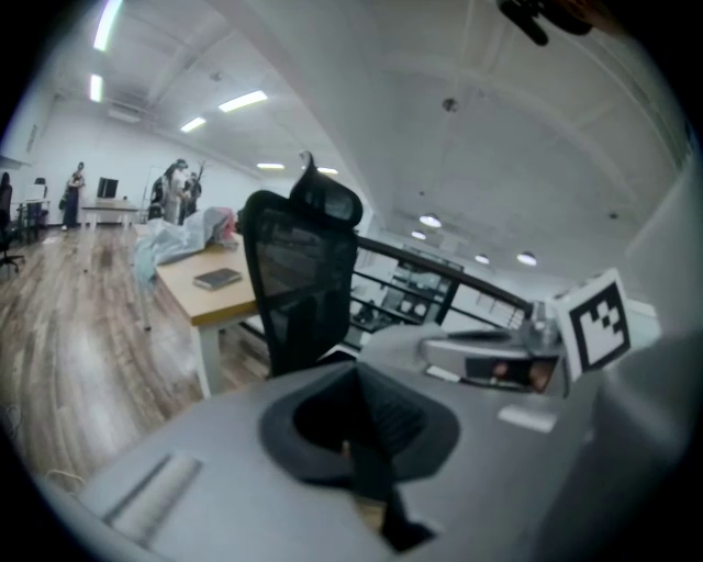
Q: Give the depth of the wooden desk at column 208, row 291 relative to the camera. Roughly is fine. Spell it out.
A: Thirty-two centimetres
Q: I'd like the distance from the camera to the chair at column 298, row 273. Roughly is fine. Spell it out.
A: Forty-two centimetres
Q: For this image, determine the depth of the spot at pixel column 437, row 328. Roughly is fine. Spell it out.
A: Seventeen centimetres
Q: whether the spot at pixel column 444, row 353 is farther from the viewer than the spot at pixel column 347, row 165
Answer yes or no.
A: No
